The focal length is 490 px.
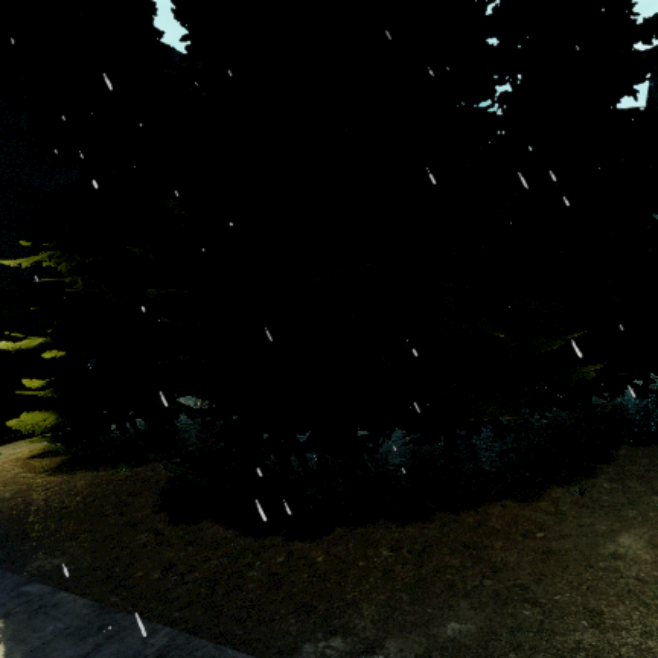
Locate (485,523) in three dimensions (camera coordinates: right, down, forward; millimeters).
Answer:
(2182, 2725, 6651)

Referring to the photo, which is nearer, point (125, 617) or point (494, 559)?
point (125, 617)

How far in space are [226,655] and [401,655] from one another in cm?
158

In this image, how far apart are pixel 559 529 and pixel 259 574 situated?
3.93 m

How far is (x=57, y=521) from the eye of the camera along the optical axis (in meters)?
8.43

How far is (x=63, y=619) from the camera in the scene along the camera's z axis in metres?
5.12

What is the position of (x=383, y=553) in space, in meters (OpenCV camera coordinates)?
(0.70, 2.90, 6.10)

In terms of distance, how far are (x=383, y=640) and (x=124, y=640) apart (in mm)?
2536

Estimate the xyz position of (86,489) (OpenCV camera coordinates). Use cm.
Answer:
(-510, 340, 1009)

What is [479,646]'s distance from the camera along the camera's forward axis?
425 cm

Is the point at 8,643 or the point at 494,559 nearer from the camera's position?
the point at 8,643

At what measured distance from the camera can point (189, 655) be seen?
431 cm

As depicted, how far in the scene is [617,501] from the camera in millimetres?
6879

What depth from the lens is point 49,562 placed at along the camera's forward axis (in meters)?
6.85

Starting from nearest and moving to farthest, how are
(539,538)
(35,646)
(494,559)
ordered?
(35,646), (494,559), (539,538)

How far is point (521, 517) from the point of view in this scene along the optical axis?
6719mm

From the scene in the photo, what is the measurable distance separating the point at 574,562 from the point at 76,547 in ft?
22.8

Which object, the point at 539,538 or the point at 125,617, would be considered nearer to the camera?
the point at 125,617

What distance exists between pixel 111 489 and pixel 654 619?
368 inches

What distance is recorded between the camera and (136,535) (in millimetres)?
7485

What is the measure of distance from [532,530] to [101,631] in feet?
17.2

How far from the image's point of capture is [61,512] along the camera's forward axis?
349 inches

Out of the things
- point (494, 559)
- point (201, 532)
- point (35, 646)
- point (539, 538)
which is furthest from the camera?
point (201, 532)
